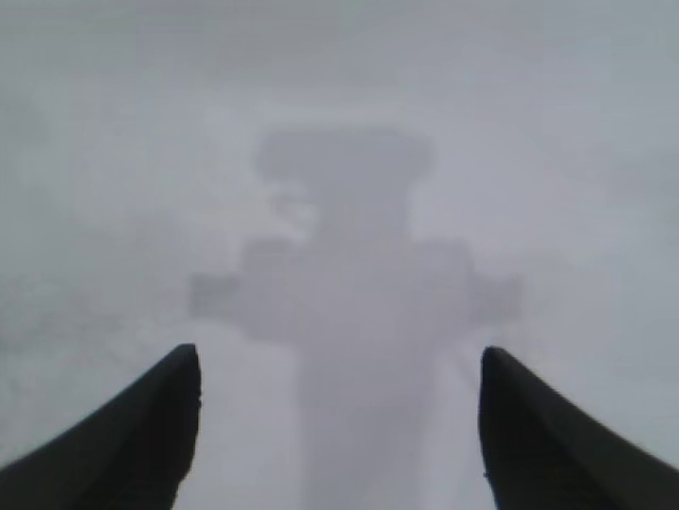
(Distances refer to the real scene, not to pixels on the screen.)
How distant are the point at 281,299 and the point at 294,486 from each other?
0.097 metres

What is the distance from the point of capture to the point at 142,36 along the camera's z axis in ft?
0.894

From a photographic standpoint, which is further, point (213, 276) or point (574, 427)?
point (213, 276)

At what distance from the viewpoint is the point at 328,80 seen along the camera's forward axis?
0.276m

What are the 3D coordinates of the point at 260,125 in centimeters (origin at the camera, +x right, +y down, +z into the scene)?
(-4.2, -5.9, 27.5)

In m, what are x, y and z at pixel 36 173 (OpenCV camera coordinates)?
(-0.153, -0.035, 0.276)

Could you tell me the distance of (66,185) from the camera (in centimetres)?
27.6

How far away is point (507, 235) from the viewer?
0.294 meters

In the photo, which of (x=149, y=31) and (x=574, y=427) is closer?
(x=574, y=427)

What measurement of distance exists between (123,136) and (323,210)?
0.106 metres

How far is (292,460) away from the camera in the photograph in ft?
0.931

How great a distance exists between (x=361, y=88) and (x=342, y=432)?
7.14 inches

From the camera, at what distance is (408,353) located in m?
0.298

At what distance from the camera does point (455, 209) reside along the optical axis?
11.52 inches

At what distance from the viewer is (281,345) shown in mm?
282

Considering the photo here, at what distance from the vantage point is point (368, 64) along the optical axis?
277mm

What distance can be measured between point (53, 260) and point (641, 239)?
0.305 m

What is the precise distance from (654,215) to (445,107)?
0.125m

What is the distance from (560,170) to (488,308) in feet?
0.269

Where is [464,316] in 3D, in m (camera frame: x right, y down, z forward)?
(0.066, 0.039, 0.297)
